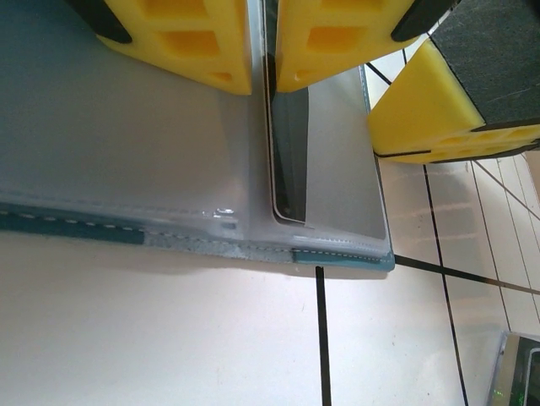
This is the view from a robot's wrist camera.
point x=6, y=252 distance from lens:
5.1 centimetres.
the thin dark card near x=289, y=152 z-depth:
9.3 centimetres.
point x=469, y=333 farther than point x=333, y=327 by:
7.2 centimetres.
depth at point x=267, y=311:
8.4 centimetres.
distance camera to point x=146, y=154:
6.6 centimetres.
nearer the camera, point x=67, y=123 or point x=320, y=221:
Point x=67, y=123.
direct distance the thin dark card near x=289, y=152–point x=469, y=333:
15.1 centimetres.
